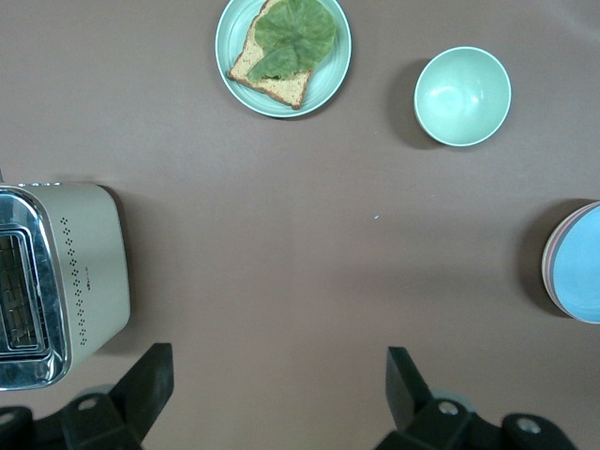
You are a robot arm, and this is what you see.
The camera is separated from the toaster at column 63, row 264 by 44 cm.
Aligning the TCP with the toaster at column 63, row 264 requires a shift to the left.
